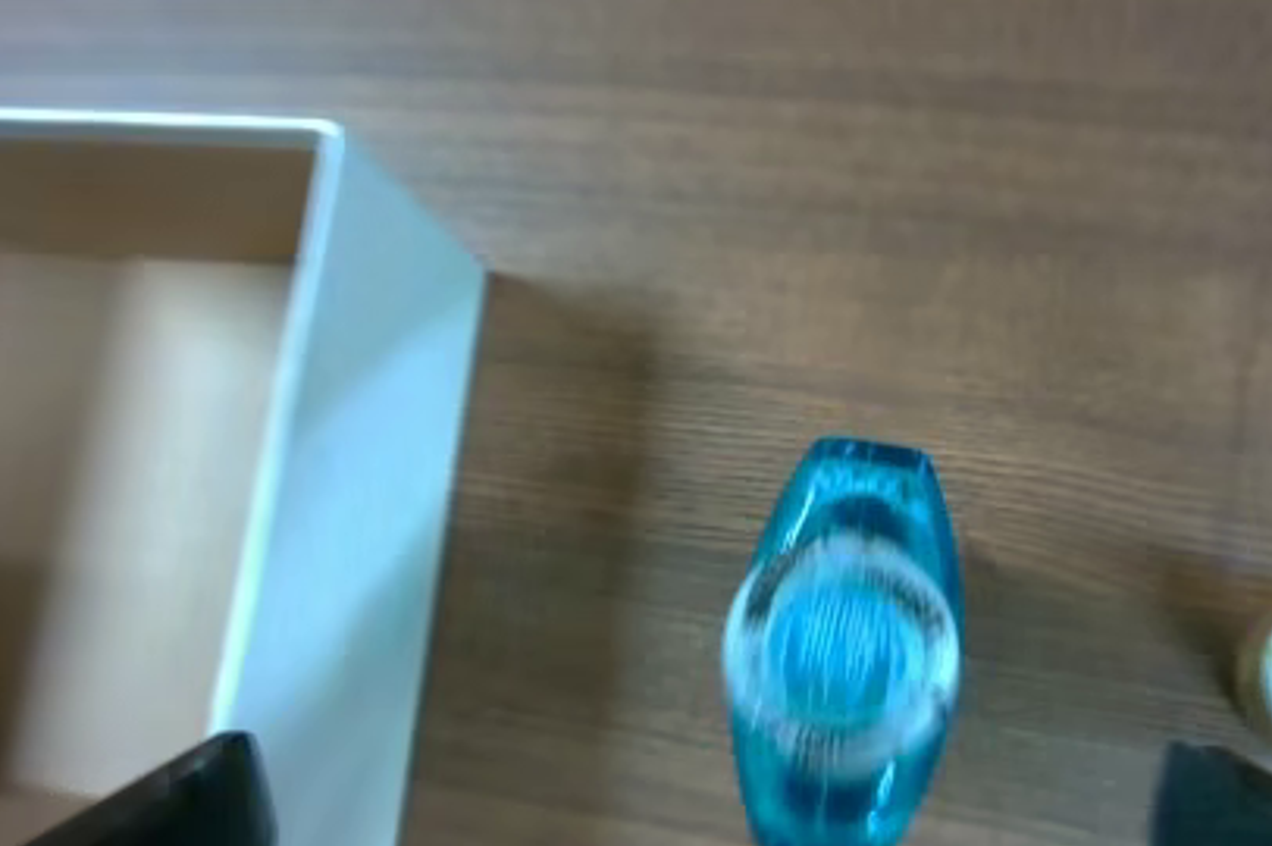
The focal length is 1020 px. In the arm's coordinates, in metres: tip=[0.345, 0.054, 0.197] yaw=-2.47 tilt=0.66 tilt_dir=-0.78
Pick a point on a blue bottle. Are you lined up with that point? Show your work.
Blue bottle: at (847, 606)
Going straight down, the gripper lands at: (762, 748)
Gap right in the image ≈ 0.012 m
Gap up in the image ≈ 0.018 m
Image right, in the arm's axes = (cos(yaw), sin(yaw)) = (cos(-2.47), sin(-2.47)) = (-0.783, -0.622)
Image up, in the arm's axes = (-sin(yaw), cos(yaw)) = (0.622, -0.783)
Move = gap right * image right + gap up * image up = 0.012 * (-0.783, -0.622) + 0.018 * (0.622, -0.783) = (0.002, -0.022) m
Goal = tip + move = (0.345, 0.054) + (0.002, -0.022) = (0.347, 0.032) m
Length of the move = sqrt(0.002^2 + (-0.022)^2) = 0.022 m
Lined up (within 0.02 m)? 0.022 >= 0.02, so no
